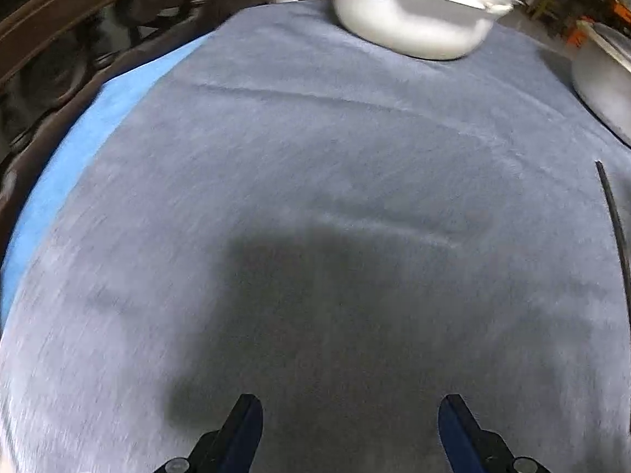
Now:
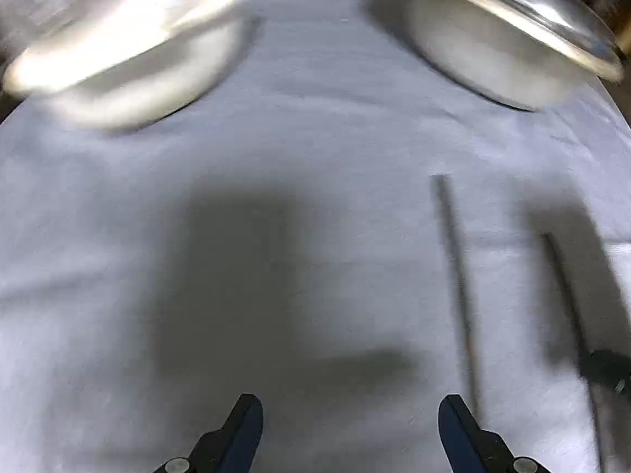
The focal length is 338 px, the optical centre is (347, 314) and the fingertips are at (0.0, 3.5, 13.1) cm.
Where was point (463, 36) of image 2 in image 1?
[608, 86]
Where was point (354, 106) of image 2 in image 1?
[540, 104]
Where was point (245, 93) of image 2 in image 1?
[476, 70]
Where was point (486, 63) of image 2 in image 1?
[620, 108]
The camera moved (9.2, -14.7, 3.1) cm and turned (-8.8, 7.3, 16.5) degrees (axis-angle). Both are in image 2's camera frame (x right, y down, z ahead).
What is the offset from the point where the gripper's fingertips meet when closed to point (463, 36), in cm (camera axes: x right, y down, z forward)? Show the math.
In image 1: (608, 86)
Lens distortion: too large to triangulate
Estimated depth ≈ 17.6 cm
Right of the camera ≈ 8.7 cm
Down from the camera ≈ -20.7 cm
Offset = (right, down, depth) − fingertips = (8.7, -20.7, 17.6) − (0.0, 3.5, 13.1) = (8.7, -24.2, 4.5) cm
If I closed now, would that point be between the fingertips? no
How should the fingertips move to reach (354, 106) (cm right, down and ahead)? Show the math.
In image 1: (540, 104)
Lens distortion: too large to triangulate
Estimated depth ≈ 19.3 cm
Right of the camera ≈ 0.5 cm
Down from the camera ≈ -13.8 cm
Offset = (right, down, depth) − fingertips = (0.5, -13.8, 19.3) − (0.0, 3.5, 13.1) = (0.5, -17.3, 6.2) cm
If I closed now, would that point be between the fingertips? no
